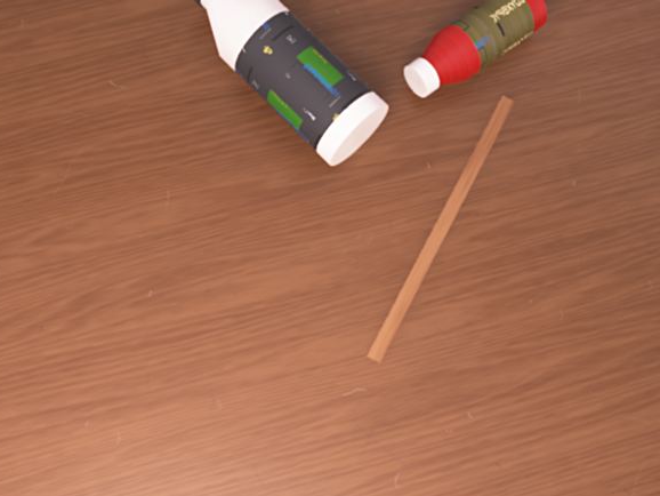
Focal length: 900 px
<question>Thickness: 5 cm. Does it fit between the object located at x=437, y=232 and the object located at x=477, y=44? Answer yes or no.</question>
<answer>no</answer>
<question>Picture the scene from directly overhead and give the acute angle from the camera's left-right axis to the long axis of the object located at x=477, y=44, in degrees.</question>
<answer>38°</answer>
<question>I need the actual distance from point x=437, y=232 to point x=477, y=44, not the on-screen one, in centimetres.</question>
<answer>16 cm</answer>
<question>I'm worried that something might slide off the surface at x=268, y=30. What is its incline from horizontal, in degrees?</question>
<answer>4°</answer>
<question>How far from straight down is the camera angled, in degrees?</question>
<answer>17°</answer>
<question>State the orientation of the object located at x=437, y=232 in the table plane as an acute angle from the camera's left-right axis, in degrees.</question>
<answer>62°</answer>
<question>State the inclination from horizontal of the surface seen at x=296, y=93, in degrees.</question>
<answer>40°</answer>
